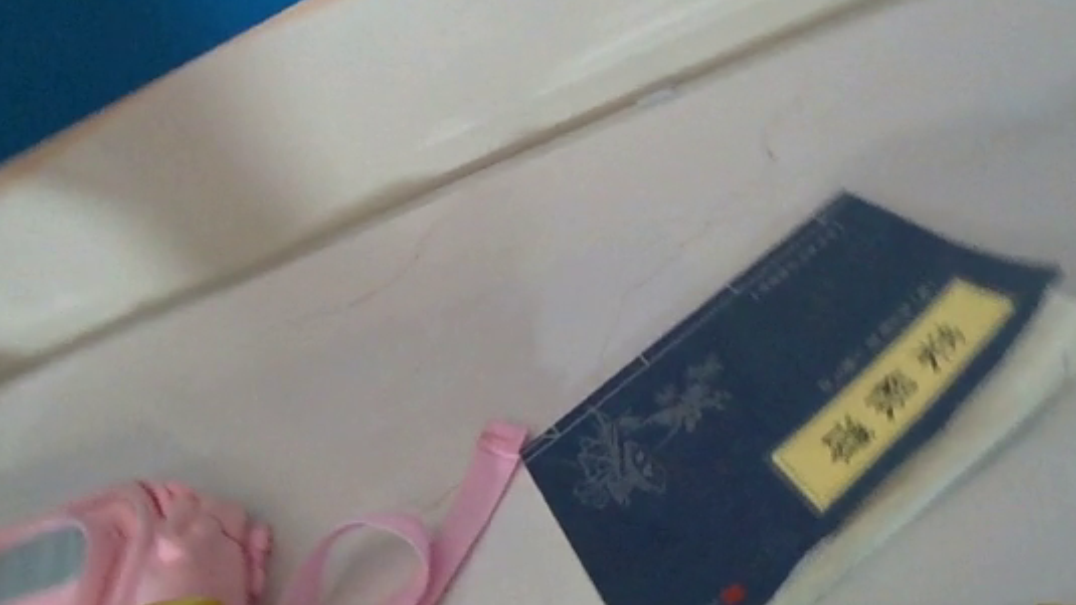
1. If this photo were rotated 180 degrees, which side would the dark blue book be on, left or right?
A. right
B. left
B. left
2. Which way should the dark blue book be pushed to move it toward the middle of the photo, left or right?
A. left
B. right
A. left
